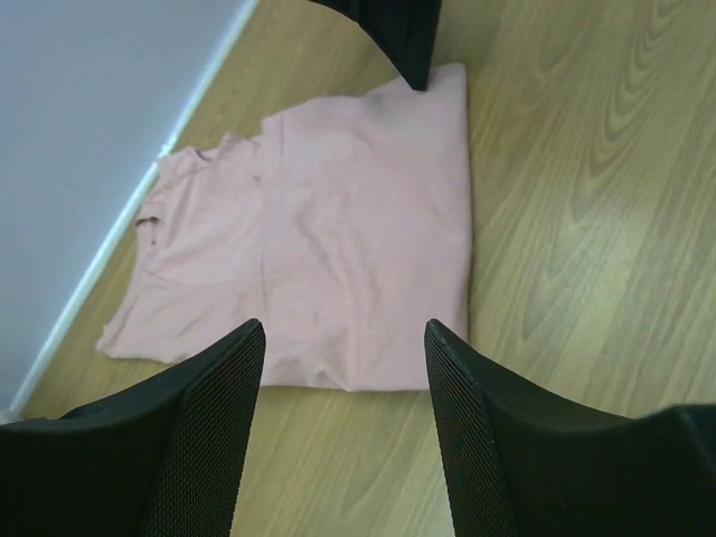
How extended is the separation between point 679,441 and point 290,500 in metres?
0.350

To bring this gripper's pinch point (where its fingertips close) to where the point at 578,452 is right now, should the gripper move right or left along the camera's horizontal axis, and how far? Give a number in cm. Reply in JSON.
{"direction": "right", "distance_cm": 2.9}

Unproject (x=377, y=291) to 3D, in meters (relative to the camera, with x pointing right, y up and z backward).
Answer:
(0.013, -0.014, -0.356)

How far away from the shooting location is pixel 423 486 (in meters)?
0.293

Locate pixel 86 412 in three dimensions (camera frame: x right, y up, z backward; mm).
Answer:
(-47, -24, -75)

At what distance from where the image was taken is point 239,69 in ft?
1.895

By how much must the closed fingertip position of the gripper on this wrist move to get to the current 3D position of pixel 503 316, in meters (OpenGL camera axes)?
(0.106, -0.011, -0.156)

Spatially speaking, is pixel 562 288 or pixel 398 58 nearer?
pixel 562 288

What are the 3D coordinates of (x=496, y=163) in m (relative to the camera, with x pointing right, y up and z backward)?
(0.108, 0.088, -0.349)

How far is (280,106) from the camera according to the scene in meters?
0.509

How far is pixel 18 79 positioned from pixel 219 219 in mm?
265

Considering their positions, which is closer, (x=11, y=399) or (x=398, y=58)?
(x=398, y=58)

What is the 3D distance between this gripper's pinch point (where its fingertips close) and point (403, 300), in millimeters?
194

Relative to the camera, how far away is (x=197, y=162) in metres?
0.525

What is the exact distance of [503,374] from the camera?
0.312 ft

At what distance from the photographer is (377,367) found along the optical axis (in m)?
0.327

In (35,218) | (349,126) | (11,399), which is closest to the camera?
(349,126)

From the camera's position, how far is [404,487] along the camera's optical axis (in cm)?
29.8

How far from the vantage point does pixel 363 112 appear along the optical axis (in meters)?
0.426

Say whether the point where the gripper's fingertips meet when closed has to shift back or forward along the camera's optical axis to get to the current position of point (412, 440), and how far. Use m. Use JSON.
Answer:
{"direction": "forward", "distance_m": 0.157}

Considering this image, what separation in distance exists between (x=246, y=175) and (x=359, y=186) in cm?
15.3

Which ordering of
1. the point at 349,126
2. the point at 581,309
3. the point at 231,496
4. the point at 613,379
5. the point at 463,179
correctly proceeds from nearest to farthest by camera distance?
the point at 231,496, the point at 613,379, the point at 581,309, the point at 463,179, the point at 349,126

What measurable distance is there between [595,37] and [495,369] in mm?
359

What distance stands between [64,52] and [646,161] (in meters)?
0.598

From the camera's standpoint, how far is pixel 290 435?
0.354m

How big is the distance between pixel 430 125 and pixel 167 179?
341mm
